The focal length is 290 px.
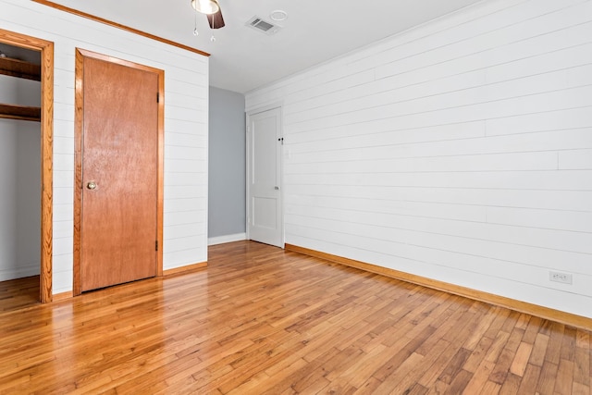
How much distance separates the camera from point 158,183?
341cm

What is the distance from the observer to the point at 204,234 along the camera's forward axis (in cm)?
387

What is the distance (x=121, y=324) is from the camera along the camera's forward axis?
90.6 inches

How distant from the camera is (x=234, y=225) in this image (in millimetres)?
5422

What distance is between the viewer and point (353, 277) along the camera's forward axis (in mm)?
3414

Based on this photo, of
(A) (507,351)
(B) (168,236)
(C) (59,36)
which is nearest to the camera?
(A) (507,351)

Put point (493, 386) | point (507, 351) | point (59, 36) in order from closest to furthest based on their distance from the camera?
point (493, 386)
point (507, 351)
point (59, 36)

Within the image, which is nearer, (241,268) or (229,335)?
(229,335)

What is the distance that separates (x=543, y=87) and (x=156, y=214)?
399 cm

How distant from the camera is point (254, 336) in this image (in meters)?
2.13

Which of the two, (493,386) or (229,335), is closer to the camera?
(493,386)

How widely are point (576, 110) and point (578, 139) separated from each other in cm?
22

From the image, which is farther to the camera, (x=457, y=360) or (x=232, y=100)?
(x=232, y=100)

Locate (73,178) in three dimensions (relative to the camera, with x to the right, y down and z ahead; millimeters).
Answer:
(-2169, -180, 2826)

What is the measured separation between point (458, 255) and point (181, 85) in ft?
12.1

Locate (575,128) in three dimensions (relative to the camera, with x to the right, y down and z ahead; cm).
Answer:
(219, -54, 227)

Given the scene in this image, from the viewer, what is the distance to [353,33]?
328 centimetres

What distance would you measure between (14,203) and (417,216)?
4553mm

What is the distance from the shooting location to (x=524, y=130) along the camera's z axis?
250 centimetres

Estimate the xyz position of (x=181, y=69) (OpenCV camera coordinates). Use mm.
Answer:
(-1412, -1578, 3584)

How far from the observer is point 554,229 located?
2379mm

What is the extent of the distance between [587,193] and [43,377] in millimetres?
3890

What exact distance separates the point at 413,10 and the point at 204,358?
346cm
